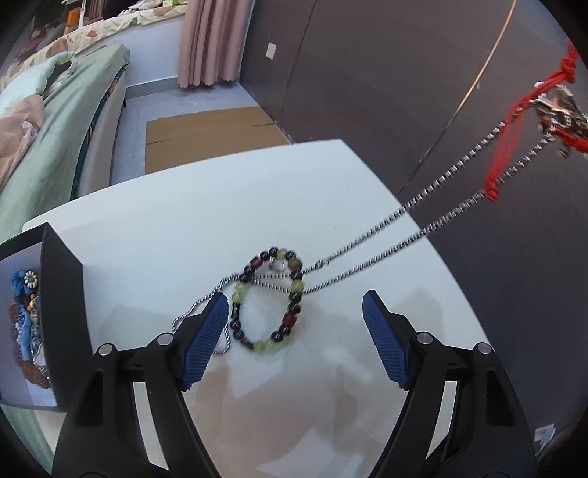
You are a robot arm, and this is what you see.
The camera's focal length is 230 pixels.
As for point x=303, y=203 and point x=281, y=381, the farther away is point x=303, y=203.
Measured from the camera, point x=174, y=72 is 108.6 centimeters away.
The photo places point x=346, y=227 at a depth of 21.8 centimeters.
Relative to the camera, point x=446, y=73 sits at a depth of 36.2 centimeters.
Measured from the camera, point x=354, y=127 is 70.5 centimeters away.
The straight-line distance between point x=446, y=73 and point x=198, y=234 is 65.3 centimeters.
